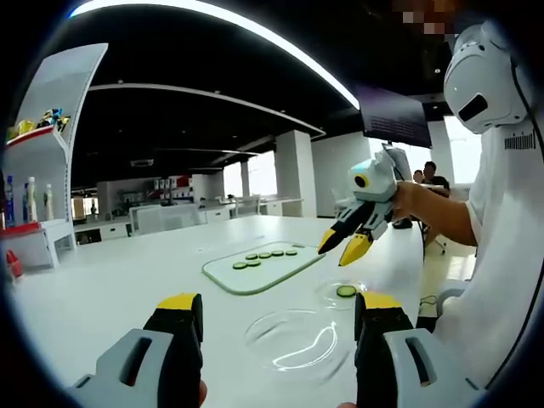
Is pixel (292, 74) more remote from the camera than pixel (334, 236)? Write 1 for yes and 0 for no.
1
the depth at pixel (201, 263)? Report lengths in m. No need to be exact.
approximately 0.43 m
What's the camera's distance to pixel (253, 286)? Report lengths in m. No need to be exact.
approximately 0.30 m
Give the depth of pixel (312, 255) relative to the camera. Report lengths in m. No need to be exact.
approximately 0.44 m
